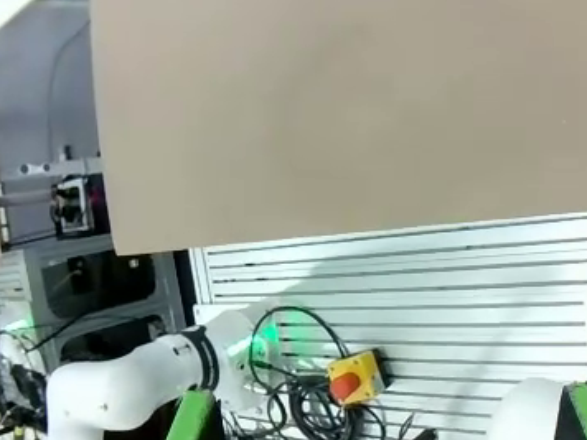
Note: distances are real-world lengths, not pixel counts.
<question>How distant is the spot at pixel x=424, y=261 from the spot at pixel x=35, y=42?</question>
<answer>3.20 meters.</answer>
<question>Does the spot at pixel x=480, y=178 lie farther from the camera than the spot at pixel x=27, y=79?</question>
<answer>No.</answer>
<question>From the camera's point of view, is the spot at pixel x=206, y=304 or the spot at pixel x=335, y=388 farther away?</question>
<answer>The spot at pixel x=206, y=304.</answer>
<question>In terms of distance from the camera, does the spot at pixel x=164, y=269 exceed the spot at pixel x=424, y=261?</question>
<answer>Yes.</answer>
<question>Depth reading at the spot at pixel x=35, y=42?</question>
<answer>3.30 meters.</answer>
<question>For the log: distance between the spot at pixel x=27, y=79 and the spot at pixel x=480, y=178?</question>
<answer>3.39 meters.</answer>
